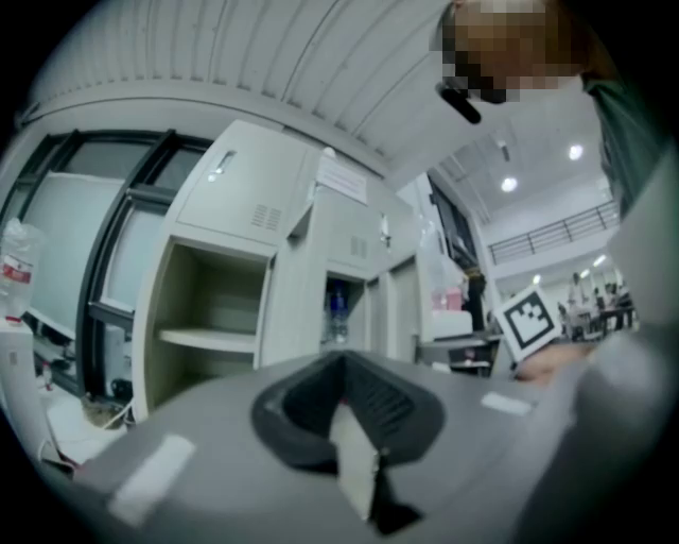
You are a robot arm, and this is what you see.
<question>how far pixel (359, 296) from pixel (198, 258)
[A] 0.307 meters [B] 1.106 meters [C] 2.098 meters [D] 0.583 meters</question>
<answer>[D]</answer>
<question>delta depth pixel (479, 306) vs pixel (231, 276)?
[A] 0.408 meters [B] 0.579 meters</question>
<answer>[B]</answer>
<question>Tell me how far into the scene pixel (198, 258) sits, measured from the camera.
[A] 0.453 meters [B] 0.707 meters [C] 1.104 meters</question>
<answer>[A]</answer>
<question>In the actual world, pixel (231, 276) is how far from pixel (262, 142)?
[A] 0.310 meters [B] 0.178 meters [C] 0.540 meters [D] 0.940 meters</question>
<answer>[C]</answer>
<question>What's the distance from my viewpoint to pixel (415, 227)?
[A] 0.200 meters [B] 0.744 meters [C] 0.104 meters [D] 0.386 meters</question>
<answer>[B]</answer>
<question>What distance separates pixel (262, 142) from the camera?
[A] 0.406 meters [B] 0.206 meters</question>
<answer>[A]</answer>
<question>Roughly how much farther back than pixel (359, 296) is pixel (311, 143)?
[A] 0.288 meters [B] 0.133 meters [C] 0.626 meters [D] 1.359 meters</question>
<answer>[C]</answer>
